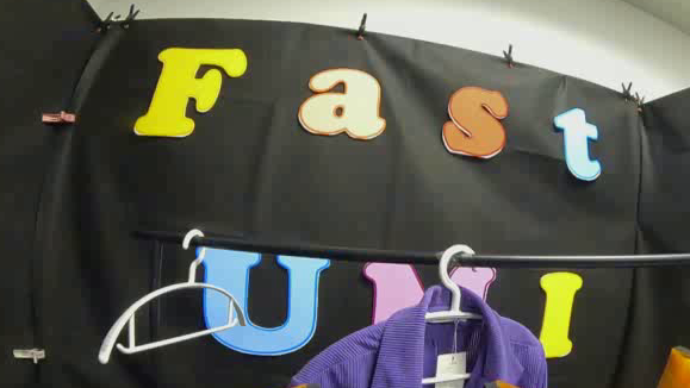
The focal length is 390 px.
1. Identify the one closer to the camera: the black rail at column 596, row 260 or pixel column 262, row 60. Use a full sentence.
Looking at the black rail at column 596, row 260 and pixel column 262, row 60, the camera sits closer to the black rail at column 596, row 260.
2. How far from the camera would you say pixel column 684, row 60 is in mm? Use a full sentence.
Pixel column 684, row 60 appears at a camera distance of 1499 mm.
3. Tell me the distance between the camera and pixel column 490, row 1. Answer in mm. Use a full sentence.
The distance from the camera to pixel column 490, row 1 is 1537 mm.
